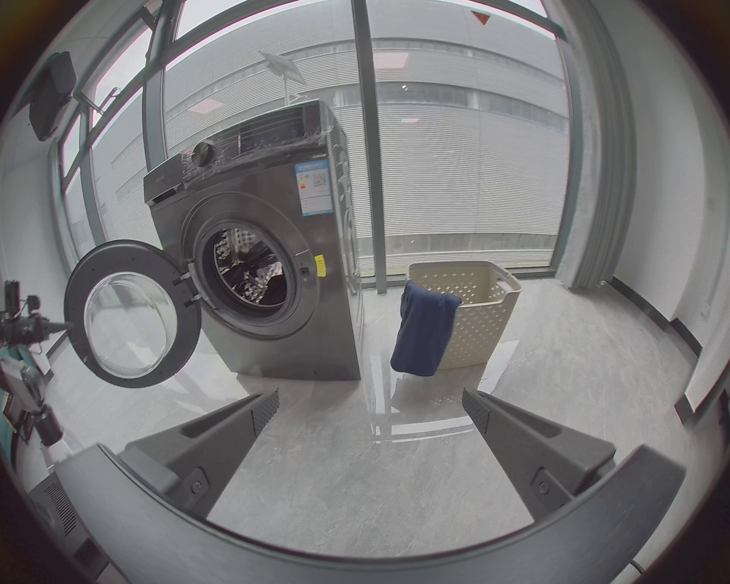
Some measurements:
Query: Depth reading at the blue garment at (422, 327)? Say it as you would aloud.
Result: fifty-five centimetres
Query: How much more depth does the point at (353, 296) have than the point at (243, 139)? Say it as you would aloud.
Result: thirty centimetres
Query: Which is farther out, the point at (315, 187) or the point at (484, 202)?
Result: the point at (484, 202)
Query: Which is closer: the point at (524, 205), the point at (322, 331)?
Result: the point at (322, 331)
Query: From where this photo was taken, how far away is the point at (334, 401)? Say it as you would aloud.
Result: sixty-four centimetres
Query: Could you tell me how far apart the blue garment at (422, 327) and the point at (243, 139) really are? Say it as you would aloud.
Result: sixty-five centimetres
